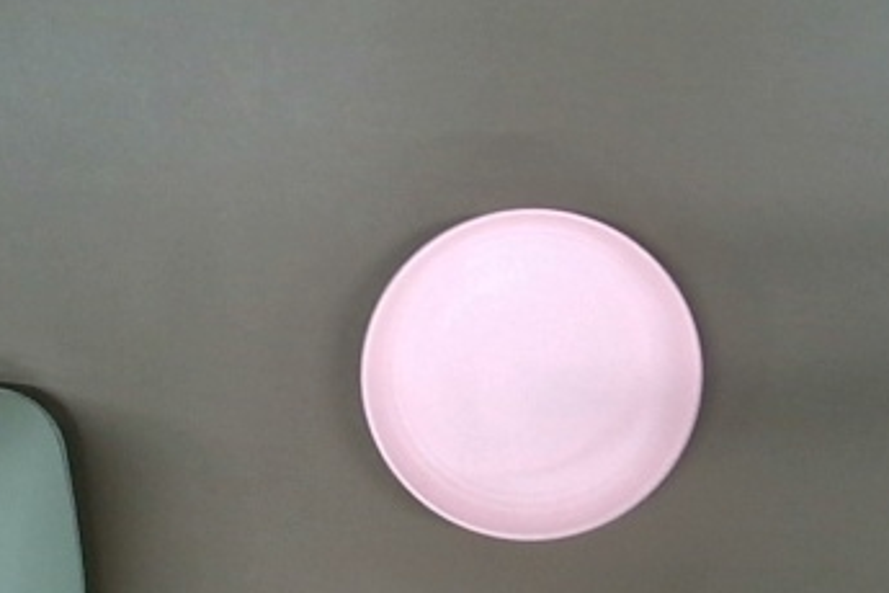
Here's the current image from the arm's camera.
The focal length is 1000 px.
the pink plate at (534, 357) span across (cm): 20.0
